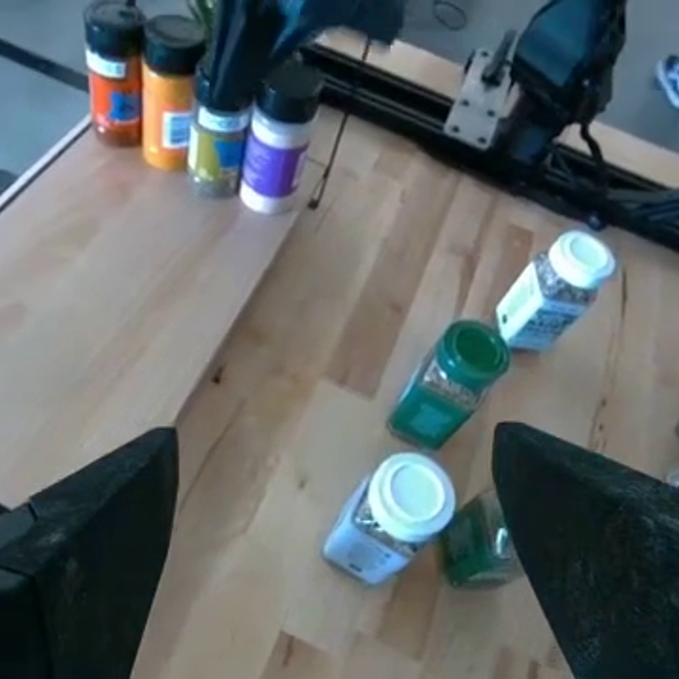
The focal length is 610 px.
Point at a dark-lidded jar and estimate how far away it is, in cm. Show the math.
Pixel: (464, 364)
Opposite edges: (421, 364), (476, 407)
Apparent span = sqrt((476 - 421)^2 + (407 - 364)^2) = 70 px
Real span: about 4.4 cm
Depth = focal length * real span / apparent span = 610 * 4.4 / 70 = 38.3 cm
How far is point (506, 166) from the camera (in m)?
0.641
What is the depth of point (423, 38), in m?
2.290
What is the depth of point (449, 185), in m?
0.633
